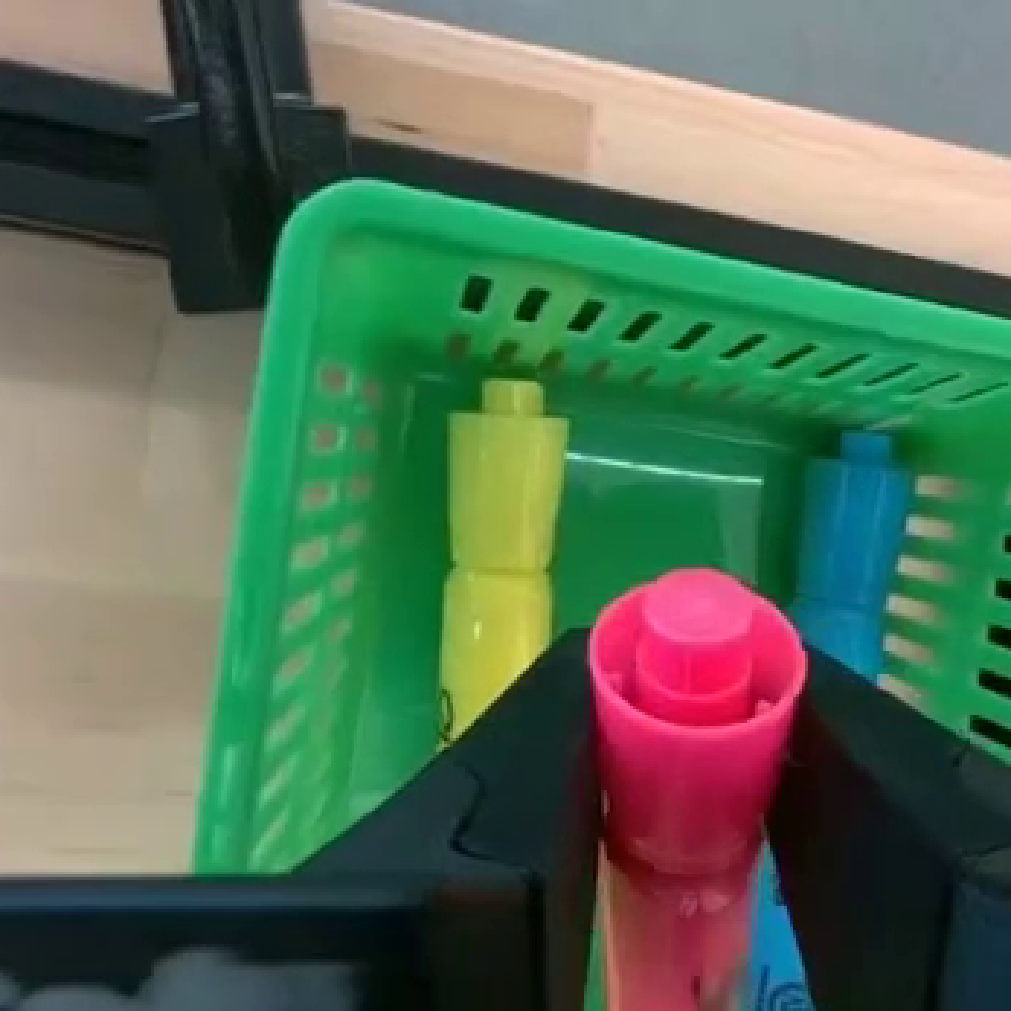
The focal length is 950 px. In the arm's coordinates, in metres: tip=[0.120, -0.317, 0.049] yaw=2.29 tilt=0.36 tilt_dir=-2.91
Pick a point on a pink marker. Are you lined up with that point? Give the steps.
Pink marker: at (695, 727)
Where the gripper would land: (606, 608)
Offset right in the image ~ -0.006 m (measured in the arm's xy plane; from this camera angle, the point appears right of the landing spot)
Offset up in the image ~ 0.000 m
Image right, in the arm's axes = (cos(yaw), sin(yaw)) = (cos(2.29), sin(2.29)) = (-0.659, 0.752)
Image up, in the arm's axes = (-sin(yaw), cos(yaw)) = (-0.752, -0.659)
Move = offset right * image right + offset up * image up = -0.006 * (-0.659, 0.752) + 0.000 * (-0.752, -0.659) = (0.004, -0.005) m
New position = tip + move = (0.120, -0.317) + (0.004, -0.005) = (0.124, -0.322) m
Length of the move = sqrt(0.004**2 + (-0.005)**2) = 0.006 m
Lined up (within 0.02 m)? 0.006 < 0.02, so yes
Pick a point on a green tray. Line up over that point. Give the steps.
Green tray: at (355, 291)
Where the gripper would land: (606, 608)
Offset right in the image ~ -0.039 m
Offset up in the image ~ 0.045 m
Image right, in the arm's axes = (cos(yaw), sin(yaw)) = (cos(2.29), sin(2.29)) = (-0.659, 0.752)
Image up, in the arm's axes = (-sin(yaw), cos(yaw)) = (-0.752, -0.659)
Move = offset right * image right + offset up * image up = -0.039 * (-0.659, 0.752) + 0.045 * (-0.752, -0.659) = (-0.008, -0.059) m
New position = tip + move = (0.120, -0.317) + (-0.008, -0.059) = (0.112, -0.376) m
Length of the move = sqrt((-0.008)**2 + (-0.059)**2) = 0.060 m
Lined up before the move (within 0.02 m)? 0.060 >= 0.02, so no
